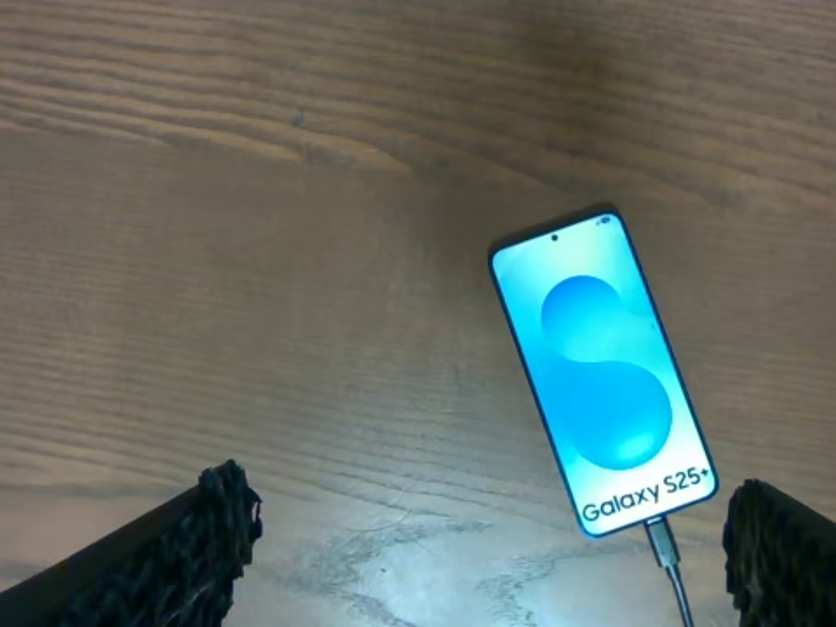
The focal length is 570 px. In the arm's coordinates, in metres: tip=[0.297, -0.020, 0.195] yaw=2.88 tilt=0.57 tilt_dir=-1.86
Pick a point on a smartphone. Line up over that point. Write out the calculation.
Smartphone: pixel (631, 451)
Where the gripper would land: (480, 421)
Offset right in the picture ≈ 0.076 m
Offset up in the picture ≈ -0.014 m
Picture right, in the arm's axes = (cos(yaw), sin(yaw)) = (cos(2.88), sin(2.88)) = (-0.966, 0.259)
Picture up, in the arm's axes = (-sin(yaw), cos(yaw)) = (-0.259, -0.966)
Move = offset right × picture right + offset up × picture up = 0.076 × (-0.966, 0.259) + (-0.014) × (-0.259, -0.966) = (-0.070, 0.033) m
Goal = tip + move = (0.297, -0.020) + (-0.070, 0.033) = (0.227, 0.013) m
Distance to move = √((-0.070)² + 0.033²) = 0.077 m
Already lined up (within 0.02 m)? 0.077 ≥ 0.02, so no
